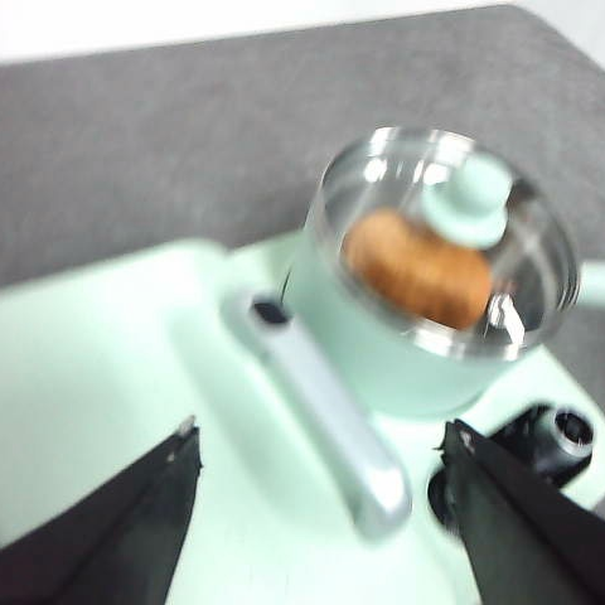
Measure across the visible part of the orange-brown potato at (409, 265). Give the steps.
Real span ≈ 8.9 cm
Edge pixels: (346, 234), (487, 303)
Span in the image = √((487 - 346)² + (303 - 234)²) = 157 px
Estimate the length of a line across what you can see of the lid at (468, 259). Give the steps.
Real span ≈ 15.5 cm
Edge pixels: (333, 162), (558, 323)
Span in the image = √((558 - 333)² + (323 - 162)²) = 277 px
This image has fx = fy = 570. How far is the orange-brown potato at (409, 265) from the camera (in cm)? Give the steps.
Distance from the camera = focal length · real span / span in the image = 570 · 8.9 / 157 = 32.3 cm
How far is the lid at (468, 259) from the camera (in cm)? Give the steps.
Distance from the camera = focal length · real span / span in the image = 570 · 15.5 / 277 = 31.9 cm
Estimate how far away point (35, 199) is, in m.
0.44
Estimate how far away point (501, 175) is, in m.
0.30
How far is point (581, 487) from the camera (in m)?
0.36
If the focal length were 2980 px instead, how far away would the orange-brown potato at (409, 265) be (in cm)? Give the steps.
Distance from the camera = focal length · real span / span in the image = 2980 · 8.9 / 157 = 168.9 cm
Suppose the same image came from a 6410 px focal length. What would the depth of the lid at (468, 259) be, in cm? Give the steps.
Distance from the camera = focal length · real span / span in the image = 6410 · 15.5 / 277 = 358.7 cm
